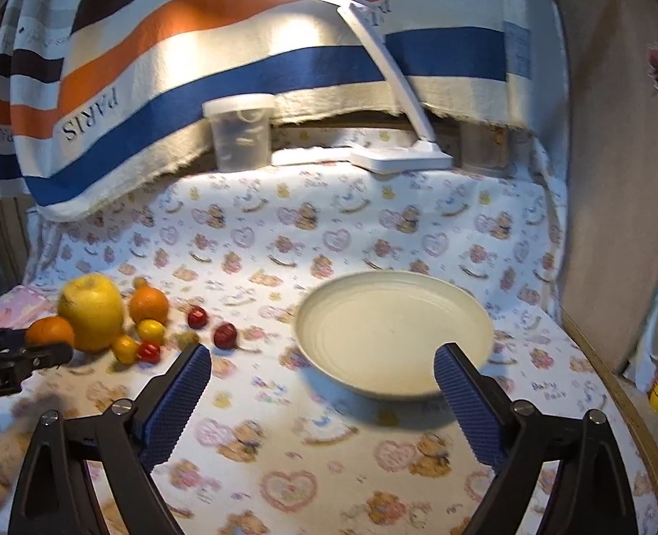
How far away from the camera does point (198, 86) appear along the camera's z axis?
1.099 ft

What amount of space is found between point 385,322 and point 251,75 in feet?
1.332

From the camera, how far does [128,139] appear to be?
0.323 meters

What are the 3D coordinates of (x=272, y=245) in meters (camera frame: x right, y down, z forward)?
(-0.079, -0.030, 0.404)

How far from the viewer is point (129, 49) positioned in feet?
0.870

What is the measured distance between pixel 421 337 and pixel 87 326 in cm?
34.0

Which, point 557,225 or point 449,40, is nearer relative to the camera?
point 449,40

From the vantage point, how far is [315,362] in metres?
0.241

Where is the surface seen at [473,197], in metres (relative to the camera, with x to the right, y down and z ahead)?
(0.190, -0.091, 0.345)

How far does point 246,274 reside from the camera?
41.0 cm

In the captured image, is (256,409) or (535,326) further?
(535,326)

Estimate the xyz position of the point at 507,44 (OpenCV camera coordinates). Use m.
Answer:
(0.196, -0.239, 0.206)

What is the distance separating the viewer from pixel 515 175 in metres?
0.356

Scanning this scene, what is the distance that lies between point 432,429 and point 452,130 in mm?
377

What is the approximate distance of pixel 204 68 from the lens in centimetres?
33.5

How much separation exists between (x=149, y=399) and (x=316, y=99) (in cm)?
40.8

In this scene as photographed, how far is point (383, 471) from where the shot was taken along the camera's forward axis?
6.19 inches

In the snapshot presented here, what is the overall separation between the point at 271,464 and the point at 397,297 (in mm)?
228

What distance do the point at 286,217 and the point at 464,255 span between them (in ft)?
0.798

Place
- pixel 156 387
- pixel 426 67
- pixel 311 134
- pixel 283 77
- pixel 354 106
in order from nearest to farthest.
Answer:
pixel 156 387
pixel 426 67
pixel 283 77
pixel 354 106
pixel 311 134

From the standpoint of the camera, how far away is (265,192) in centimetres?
36.9

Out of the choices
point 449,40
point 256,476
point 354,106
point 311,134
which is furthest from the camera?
point 311,134

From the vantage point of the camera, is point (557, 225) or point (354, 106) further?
point (354, 106)
